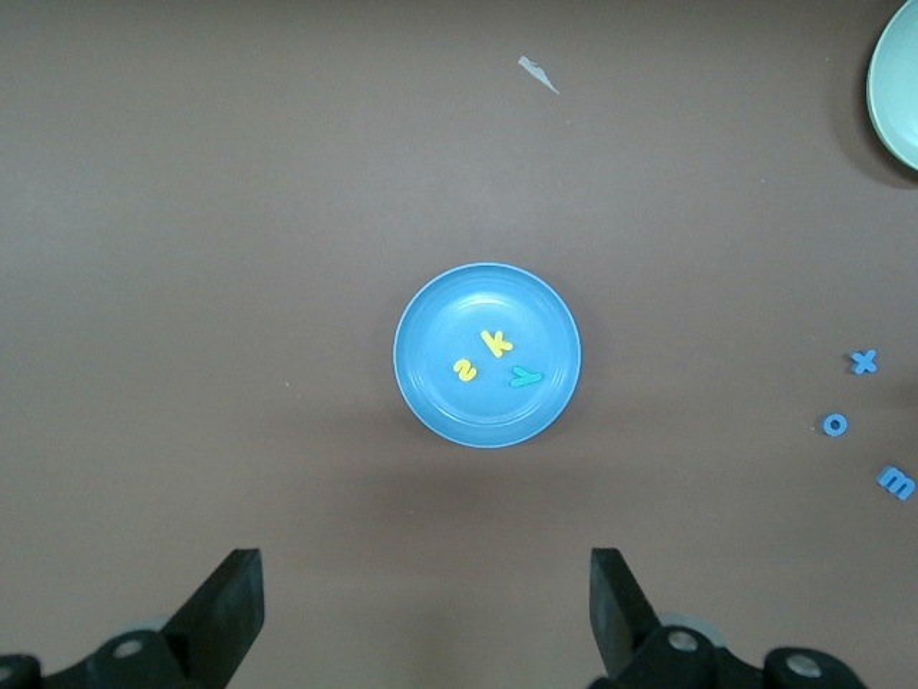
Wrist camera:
The blue plate near (485, 352) lies ahead of the gripper tips, along the gripper axis, by 44.4 cm.
The left/right displacement of the blue plate near (485, 352) relative to the tool tip is 3.3 cm right.
For the fingers to point right at the blue plate near (485, 352), the wrist-cam view says move up.
